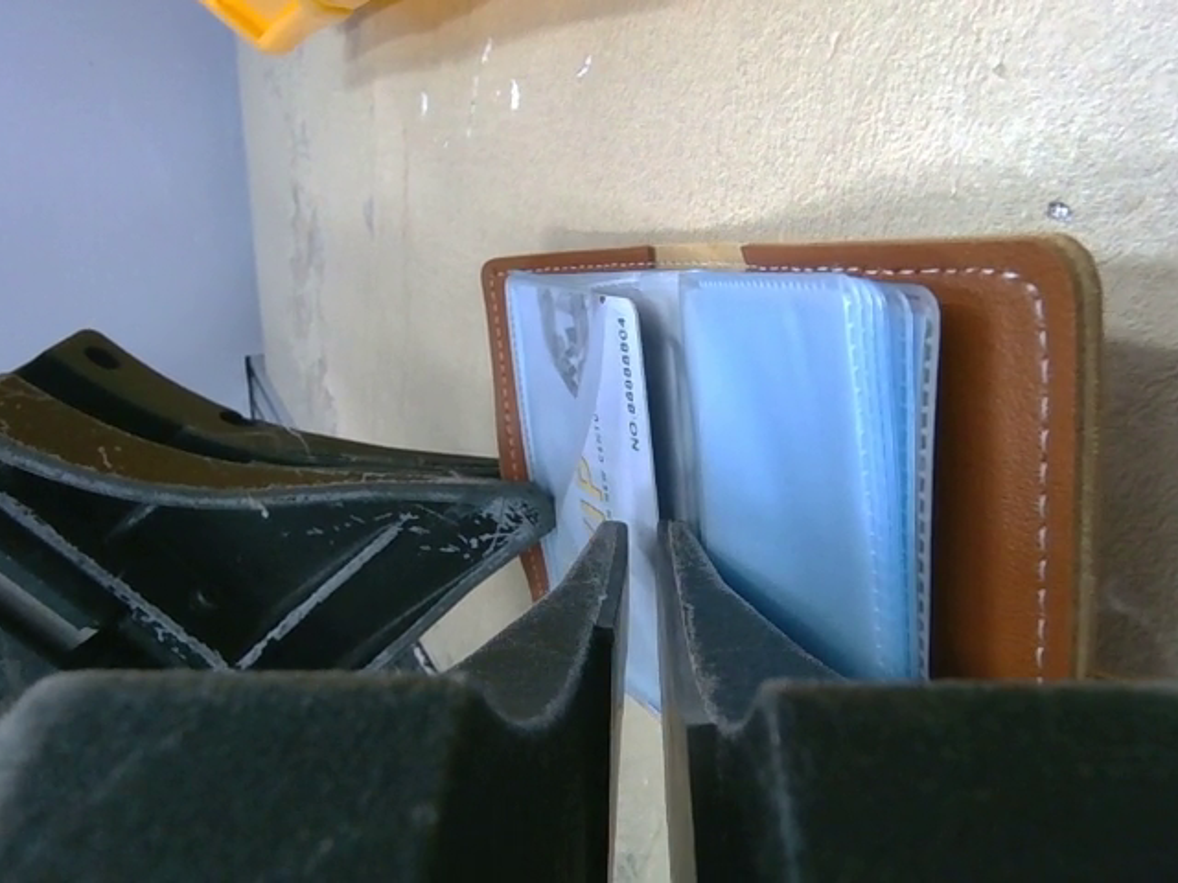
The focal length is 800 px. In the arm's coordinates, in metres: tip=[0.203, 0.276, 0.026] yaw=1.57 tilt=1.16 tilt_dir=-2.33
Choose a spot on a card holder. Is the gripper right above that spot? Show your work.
Card holder: pixel (1015, 286)
Going straight down, the gripper lands at: (640, 536)
Gap right in the image ≈ 0.071 m
Gap up in the image ≈ 0.047 m
Image right, in the arm's axes = (cos(yaw), sin(yaw)) = (cos(1.57), sin(1.57)) = (0.001, 1.000)
Image up, in the arm's axes = (-sin(yaw), cos(yaw)) = (-1.000, 0.001)
Move = gap right * image right + gap up * image up = 0.071 * (0.001, 1.000) + 0.047 * (-1.000, 0.001) = (-0.047, 0.071) m
New position = tip + move = (0.203, 0.276) + (-0.047, 0.071) = (0.156, 0.347) m
Distance to move = sqrt((-0.047)^2 + 0.071^2) = 0.085 m
Lined up (within 0.02 m)? 0.085 >= 0.02, so no
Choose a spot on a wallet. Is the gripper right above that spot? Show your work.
Wallet: pixel (998, 504)
Going straight down, the gripper lands at: (640, 536)
Gap right in the image ≈ 0.070 m
Gap up in the image ≈ 0.023 m
Image right, in the arm's axes = (cos(yaw), sin(yaw)) = (cos(1.57), sin(1.57)) = (0.001, 1.000)
Image up, in the arm's axes = (-sin(yaw), cos(yaw)) = (-1.000, 0.001)
Move = gap right * image right + gap up * image up = 0.070 * (0.001, 1.000) + 0.023 * (-1.000, 0.001) = (-0.023, 0.070) m
New position = tip + move = (0.203, 0.276) + (-0.023, 0.070) = (0.180, 0.346) m
Distance to move = sqrt((-0.023)^2 + 0.070^2) = 0.074 m
Lined up (within 0.02 m)? 0.074 >= 0.02, so no
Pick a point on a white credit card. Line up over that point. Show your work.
White credit card: pixel (571, 322)
Going straight down, the gripper lands at: (640, 536)
Gap right in the image ≈ -0.021 m
Gap up in the image ≈ 0.039 m
Image right, in the arm's axes = (cos(yaw), sin(yaw)) = (cos(1.57), sin(1.57)) = (0.001, 1.000)
Image up, in the arm's axes = (-sin(yaw), cos(yaw)) = (-1.000, 0.001)
Move = gap right * image right + gap up * image up = -0.021 * (0.001, 1.000) + 0.039 * (-1.000, 0.001) = (-0.039, -0.021) m
New position = tip + move = (0.203, 0.276) + (-0.039, -0.021) = (0.164, 0.255) m
Distance to move = sqrt((-0.039)^2 + (-0.021)^2) = 0.044 m
Lined up before the move (within 0.02 m)? 0.044 >= 0.02, so no
